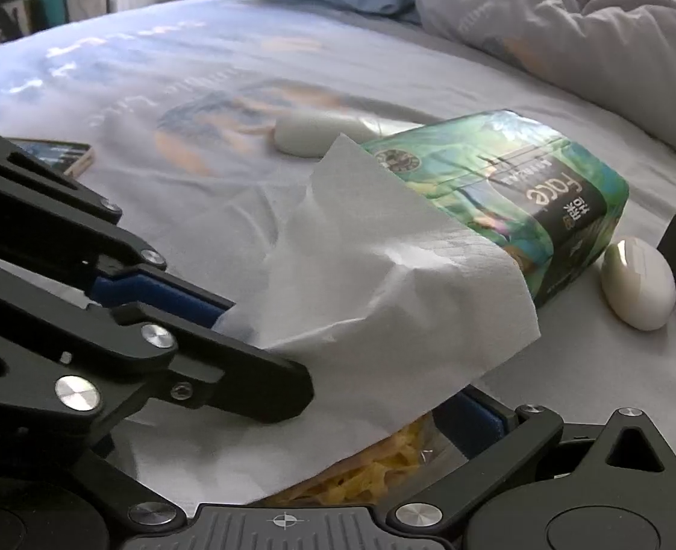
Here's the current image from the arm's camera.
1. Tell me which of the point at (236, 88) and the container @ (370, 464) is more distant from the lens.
the point at (236, 88)
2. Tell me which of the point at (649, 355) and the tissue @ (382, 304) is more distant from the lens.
the point at (649, 355)
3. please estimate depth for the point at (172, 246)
21.1 centimeters
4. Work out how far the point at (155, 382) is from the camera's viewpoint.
8.2 centimeters
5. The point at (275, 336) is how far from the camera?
11.3 centimeters
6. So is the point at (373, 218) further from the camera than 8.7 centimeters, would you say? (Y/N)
Y
